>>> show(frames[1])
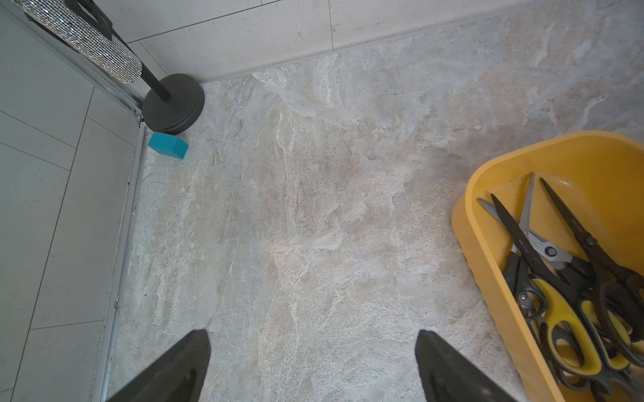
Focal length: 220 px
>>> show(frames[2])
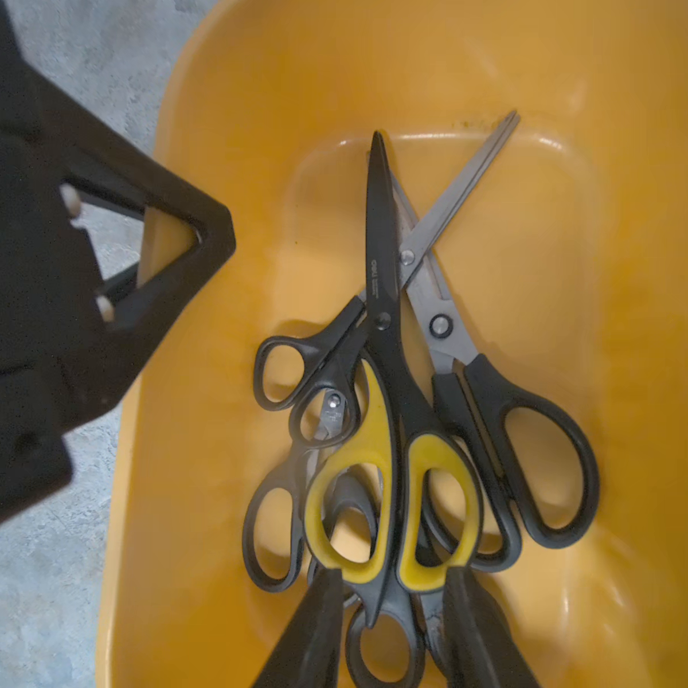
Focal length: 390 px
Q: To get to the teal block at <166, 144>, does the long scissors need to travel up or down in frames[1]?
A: Up
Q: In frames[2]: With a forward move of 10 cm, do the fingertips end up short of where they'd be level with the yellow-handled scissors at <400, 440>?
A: No
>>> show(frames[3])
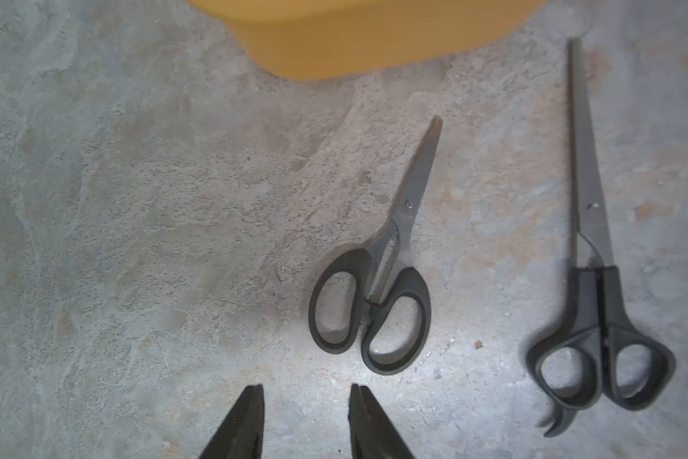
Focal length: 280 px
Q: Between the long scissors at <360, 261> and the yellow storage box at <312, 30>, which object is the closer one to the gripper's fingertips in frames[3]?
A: The long scissors
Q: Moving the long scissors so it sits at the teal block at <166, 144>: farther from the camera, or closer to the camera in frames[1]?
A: Farther
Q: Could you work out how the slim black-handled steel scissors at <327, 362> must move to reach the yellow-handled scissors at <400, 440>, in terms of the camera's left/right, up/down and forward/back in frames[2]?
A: 3 cm right, 3 cm down and 1 cm back
